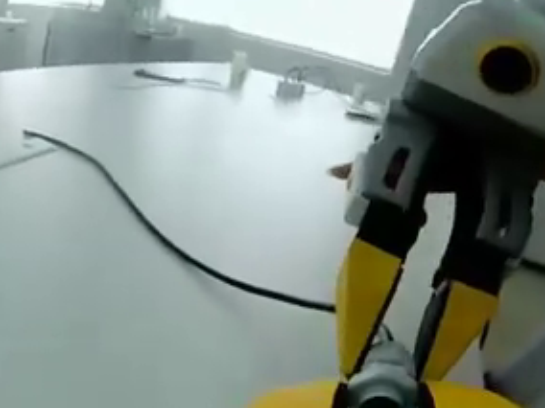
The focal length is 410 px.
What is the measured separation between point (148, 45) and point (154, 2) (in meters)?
0.339

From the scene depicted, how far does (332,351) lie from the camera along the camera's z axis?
0.287m

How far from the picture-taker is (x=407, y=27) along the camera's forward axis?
2129mm

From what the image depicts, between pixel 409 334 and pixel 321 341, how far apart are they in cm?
8.1

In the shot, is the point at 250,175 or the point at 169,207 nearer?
the point at 169,207

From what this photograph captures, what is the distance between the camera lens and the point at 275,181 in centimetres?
60.5

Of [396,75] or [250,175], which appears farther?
[396,75]

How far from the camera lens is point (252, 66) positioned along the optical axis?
2.608 m

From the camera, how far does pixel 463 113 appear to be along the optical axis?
6.80 inches

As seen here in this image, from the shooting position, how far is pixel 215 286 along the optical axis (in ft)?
1.103

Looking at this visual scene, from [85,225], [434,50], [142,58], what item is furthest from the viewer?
[142,58]

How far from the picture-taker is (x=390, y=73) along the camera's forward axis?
2.271 metres

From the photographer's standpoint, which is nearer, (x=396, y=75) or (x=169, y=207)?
(x=169, y=207)

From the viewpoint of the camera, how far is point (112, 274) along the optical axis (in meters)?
0.319

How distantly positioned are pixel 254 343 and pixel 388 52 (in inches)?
92.15

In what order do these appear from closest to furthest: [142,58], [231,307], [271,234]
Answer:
[231,307], [271,234], [142,58]

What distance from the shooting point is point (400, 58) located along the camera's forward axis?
2.204 meters

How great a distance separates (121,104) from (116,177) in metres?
0.415

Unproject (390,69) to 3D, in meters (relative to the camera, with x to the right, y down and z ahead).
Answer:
(0.680, -0.814, 2.268)

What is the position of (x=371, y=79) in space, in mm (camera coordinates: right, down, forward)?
(577, -762, 2332)

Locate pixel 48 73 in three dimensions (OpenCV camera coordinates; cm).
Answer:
(-68.2, -36.3, 102.3)

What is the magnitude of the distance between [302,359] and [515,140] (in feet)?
0.664

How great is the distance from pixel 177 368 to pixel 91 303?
9.0 cm
